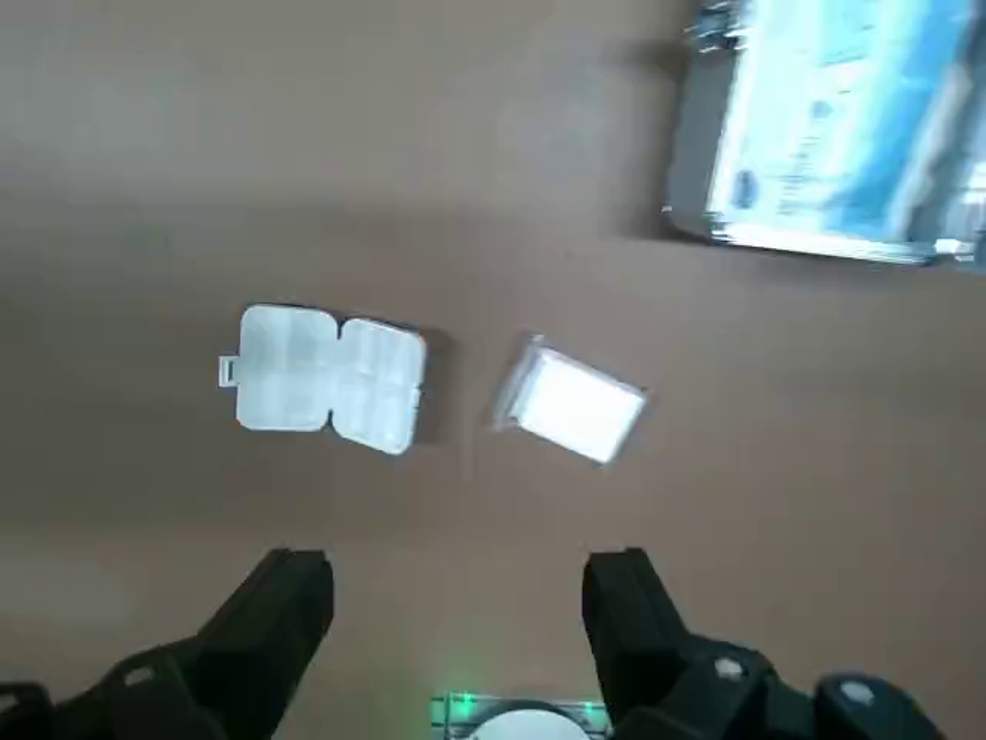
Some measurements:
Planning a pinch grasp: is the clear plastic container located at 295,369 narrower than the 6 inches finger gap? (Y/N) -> Y
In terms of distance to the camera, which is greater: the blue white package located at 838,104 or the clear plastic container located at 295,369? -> Farther: the clear plastic container
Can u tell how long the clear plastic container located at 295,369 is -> Probably 7.0 inches.
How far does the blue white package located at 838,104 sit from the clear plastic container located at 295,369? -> Best guess: 18.1 inches.
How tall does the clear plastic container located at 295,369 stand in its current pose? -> I'd say 1.2 inches.
